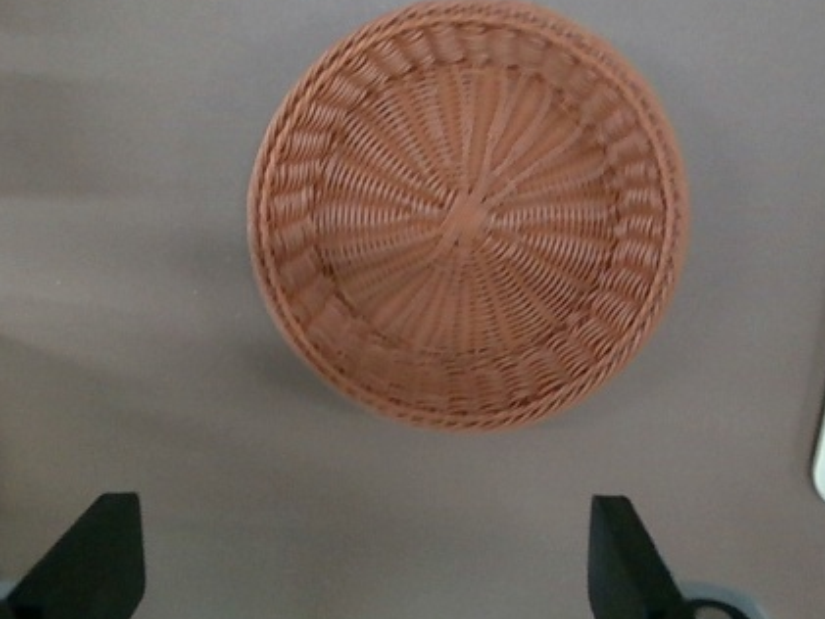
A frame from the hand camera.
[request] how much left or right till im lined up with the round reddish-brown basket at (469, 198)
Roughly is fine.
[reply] right by 4 cm
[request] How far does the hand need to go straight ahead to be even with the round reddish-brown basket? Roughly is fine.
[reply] about 39 cm
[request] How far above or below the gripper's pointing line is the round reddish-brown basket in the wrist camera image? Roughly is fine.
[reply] up by 3 cm
